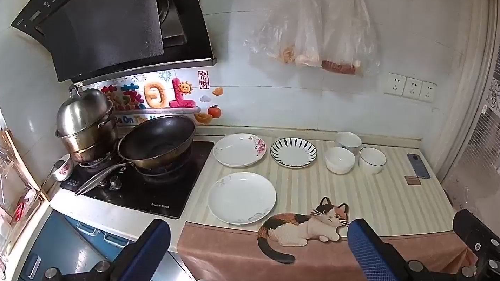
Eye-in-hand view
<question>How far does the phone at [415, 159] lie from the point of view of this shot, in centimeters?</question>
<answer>About 81.6 cm</answer>
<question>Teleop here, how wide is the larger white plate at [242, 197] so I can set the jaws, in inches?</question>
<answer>About 8.5 in</answer>
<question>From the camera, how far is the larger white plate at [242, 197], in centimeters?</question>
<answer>About 69.0 cm</answer>
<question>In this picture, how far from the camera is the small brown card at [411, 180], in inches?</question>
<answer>About 28.2 in</answer>
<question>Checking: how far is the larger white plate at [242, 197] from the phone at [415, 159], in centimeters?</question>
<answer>About 81.1 cm</answer>
